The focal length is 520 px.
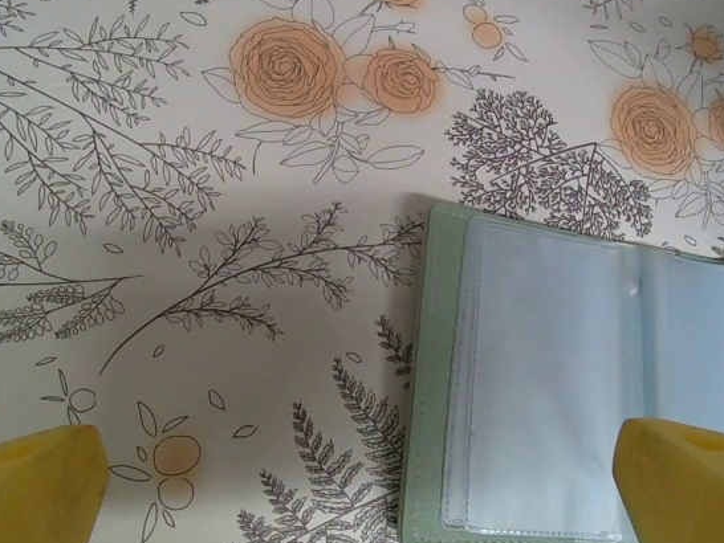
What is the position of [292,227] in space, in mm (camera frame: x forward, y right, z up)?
(166, -23, 14)

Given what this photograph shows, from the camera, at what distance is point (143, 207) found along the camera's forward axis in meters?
0.157

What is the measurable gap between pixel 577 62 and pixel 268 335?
162 mm

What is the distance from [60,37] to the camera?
0.162 meters

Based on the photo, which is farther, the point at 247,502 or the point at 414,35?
the point at 414,35

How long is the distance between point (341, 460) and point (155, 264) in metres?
0.081

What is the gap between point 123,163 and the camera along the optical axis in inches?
6.23

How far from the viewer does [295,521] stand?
0.489 ft

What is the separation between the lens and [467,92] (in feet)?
0.628

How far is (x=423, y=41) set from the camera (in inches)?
7.55

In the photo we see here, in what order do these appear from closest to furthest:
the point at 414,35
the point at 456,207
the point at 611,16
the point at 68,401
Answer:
the point at 68,401, the point at 456,207, the point at 414,35, the point at 611,16

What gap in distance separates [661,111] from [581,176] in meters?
0.052

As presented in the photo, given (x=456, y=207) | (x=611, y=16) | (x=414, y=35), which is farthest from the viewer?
(x=611, y=16)

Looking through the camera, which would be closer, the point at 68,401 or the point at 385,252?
the point at 68,401

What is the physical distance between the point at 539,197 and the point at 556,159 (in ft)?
0.059

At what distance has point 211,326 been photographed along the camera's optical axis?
0.155m

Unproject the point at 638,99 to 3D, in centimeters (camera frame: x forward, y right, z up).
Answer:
(20.9, 11.3, 7.0)

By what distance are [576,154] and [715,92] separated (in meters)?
0.079

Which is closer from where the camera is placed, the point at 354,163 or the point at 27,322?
the point at 27,322

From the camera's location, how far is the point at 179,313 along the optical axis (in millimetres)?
153

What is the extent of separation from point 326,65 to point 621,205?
0.400 feet

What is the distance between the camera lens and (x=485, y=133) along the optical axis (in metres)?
0.190

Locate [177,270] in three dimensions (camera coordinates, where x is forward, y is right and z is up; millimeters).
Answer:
(156, -56, 0)
